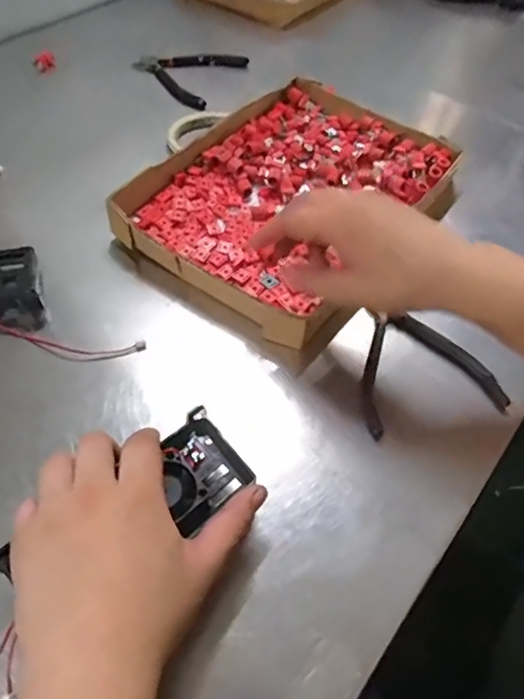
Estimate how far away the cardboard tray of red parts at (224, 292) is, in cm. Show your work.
Opposite edges: (444, 138), (263, 338)
Real span parallel to the image plane ≈ 27.4 cm
Apparent span = √((444 − 263)² + (338 − 138)²) = 270 px
Focal length ≈ 530 px
Depth = focal length × real span / apparent span = 530 × 27.4 / 270 = 53.8 cm
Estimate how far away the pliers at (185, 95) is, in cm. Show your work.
Opposite edges: (132, 66), (247, 66)
Real span parallel to the image plane ≈ 15.4 cm
Apparent span = 247 − 132 = 115 px
Depth = focal length × real span / apparent span = 530 × 15.4 / 115 = 71.0 cm
